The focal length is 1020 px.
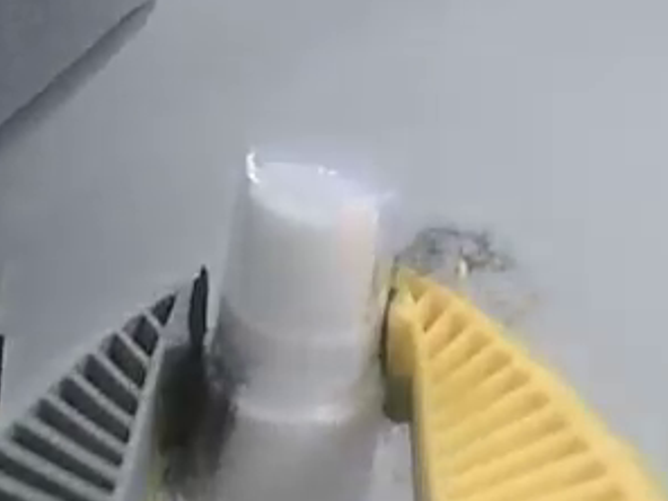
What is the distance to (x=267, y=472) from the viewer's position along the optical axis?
0.124 metres

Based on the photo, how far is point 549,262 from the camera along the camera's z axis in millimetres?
1018

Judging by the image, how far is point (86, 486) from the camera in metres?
0.096

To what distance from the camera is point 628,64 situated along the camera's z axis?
1.172 m

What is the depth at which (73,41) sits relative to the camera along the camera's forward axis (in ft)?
2.680

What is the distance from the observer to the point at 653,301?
3.018ft

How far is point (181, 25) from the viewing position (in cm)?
178.6
